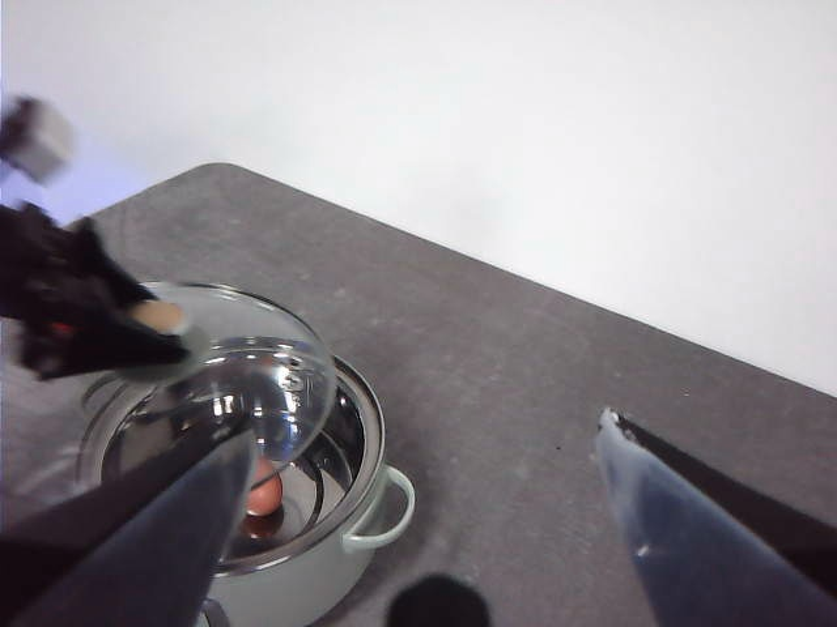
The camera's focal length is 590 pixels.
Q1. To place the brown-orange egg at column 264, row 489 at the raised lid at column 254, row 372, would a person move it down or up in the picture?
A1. up

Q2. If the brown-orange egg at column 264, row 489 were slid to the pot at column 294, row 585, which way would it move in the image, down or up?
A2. down

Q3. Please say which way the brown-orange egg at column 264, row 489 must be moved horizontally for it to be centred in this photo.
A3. right

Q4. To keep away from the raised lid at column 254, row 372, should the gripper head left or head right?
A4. right

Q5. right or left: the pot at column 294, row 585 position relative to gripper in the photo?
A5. left

